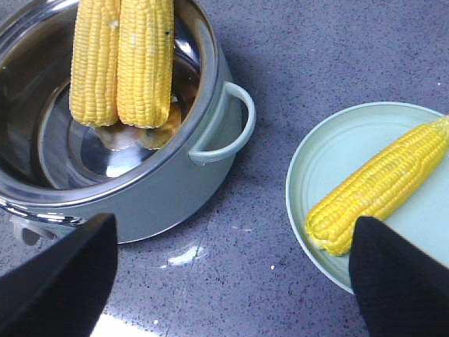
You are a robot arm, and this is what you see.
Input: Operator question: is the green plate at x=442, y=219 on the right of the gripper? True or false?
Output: True.
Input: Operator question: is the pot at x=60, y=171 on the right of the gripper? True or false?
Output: False.
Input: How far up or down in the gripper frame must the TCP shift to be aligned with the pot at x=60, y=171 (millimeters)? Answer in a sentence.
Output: The gripper's vertical error to the pot at x=60, y=171, expressed in its own frame, is 96 millimeters down.
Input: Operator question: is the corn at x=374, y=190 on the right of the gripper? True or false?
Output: True.
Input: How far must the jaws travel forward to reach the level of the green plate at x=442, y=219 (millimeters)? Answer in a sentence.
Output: The along-axis distance from the fingertips to the green plate at x=442, y=219 works out to 208 millimeters.
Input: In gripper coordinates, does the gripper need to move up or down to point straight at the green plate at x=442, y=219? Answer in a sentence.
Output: For pointing at the green plate at x=442, y=219, the required vertical shift in the gripper's own frame is down.
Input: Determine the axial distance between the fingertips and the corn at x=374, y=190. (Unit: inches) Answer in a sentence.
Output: For the fingertips to be even with the corn at x=374, y=190, the arm must advance 7.7 inches.
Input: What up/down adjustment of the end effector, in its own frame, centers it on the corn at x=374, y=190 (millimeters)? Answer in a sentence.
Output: For the arm to point straight at the corn at x=374, y=190, its up/down shift in the gripper's own frame is 85 millimeters down.
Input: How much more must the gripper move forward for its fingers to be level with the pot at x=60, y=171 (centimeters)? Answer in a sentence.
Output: Along where the gripper points, the separation between its tips and the pot at x=60, y=171 is 26.4 centimeters.
